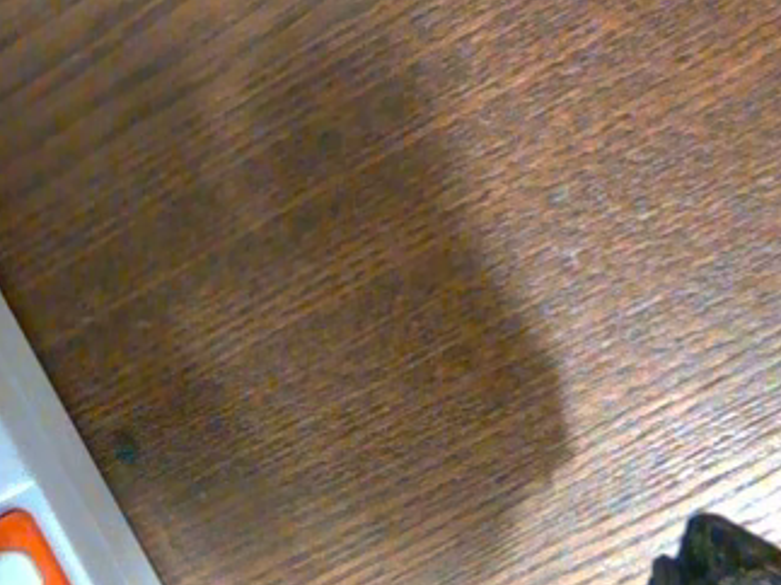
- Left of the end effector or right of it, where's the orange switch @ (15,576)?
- left
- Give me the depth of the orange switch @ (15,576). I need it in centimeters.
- 10.0 cm
